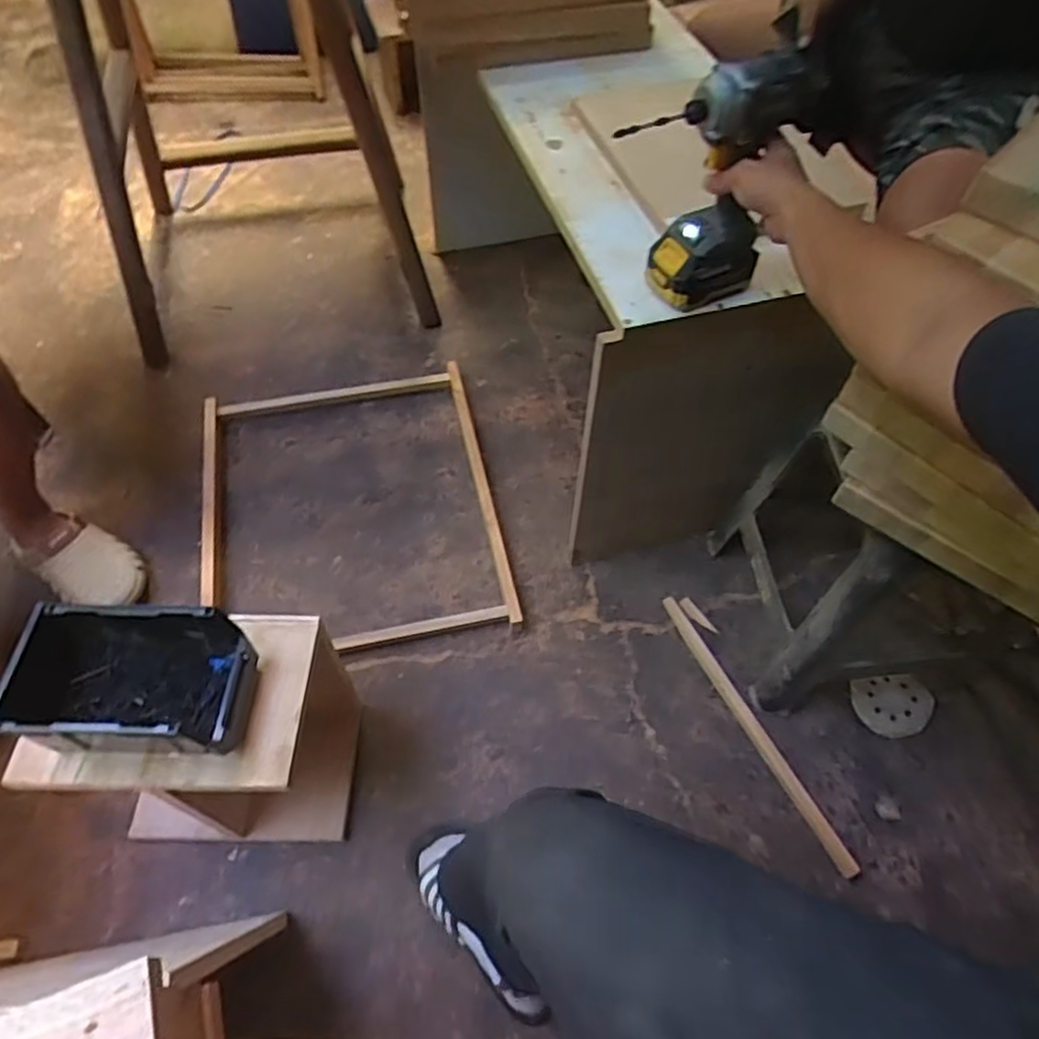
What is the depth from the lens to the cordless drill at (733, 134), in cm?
71.2
